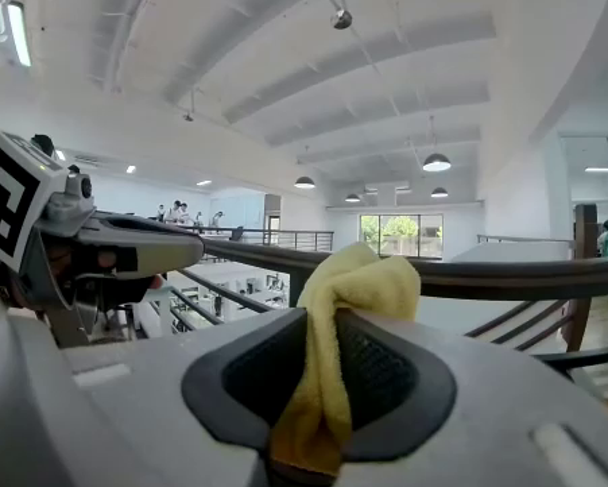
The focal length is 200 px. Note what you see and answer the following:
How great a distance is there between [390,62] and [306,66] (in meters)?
1.38

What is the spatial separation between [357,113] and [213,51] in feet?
10.14

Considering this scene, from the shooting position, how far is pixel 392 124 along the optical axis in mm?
3834

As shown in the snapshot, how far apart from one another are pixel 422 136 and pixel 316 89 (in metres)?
2.94

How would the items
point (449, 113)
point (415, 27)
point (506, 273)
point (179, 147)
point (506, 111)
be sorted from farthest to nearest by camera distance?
point (179, 147) > point (449, 113) > point (506, 111) > point (415, 27) > point (506, 273)

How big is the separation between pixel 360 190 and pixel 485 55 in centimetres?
526.1

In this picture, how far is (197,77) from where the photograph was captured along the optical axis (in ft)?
8.75

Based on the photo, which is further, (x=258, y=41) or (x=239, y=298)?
(x=258, y=41)

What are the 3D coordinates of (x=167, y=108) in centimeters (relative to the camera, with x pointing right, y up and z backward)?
(-297.9, 269.7, -337.6)

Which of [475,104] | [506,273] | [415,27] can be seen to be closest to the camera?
[506,273]

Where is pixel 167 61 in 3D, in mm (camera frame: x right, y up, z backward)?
(-2356, 2826, -2250)

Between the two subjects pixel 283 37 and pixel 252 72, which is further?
pixel 252 72

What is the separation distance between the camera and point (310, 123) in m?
4.45

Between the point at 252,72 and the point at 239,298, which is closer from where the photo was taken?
the point at 239,298

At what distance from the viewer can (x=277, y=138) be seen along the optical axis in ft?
16.95

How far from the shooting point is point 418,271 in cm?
41.1

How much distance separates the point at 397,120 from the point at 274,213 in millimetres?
4508

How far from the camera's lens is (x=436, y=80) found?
7.806ft

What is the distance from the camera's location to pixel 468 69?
1.93m

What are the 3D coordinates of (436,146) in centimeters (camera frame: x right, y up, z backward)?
(325.1, 232.0, -404.7)

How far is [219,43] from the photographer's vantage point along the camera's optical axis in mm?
2047

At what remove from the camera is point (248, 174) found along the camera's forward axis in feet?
17.93

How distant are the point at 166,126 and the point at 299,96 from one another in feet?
10.45
